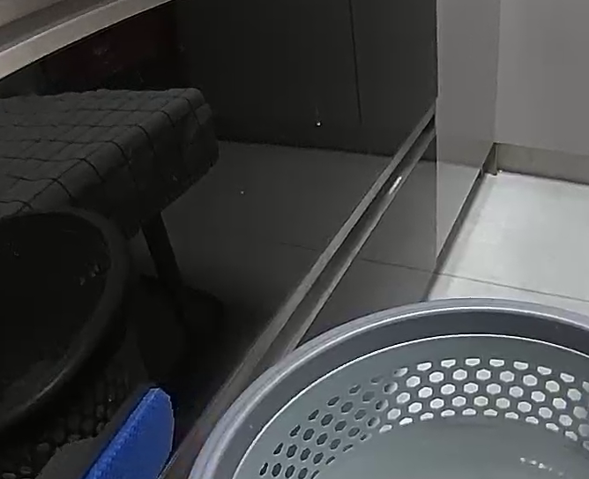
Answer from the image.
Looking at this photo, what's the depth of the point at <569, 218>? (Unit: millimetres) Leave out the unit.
1073
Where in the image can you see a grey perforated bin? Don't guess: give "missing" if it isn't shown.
<466, 442>
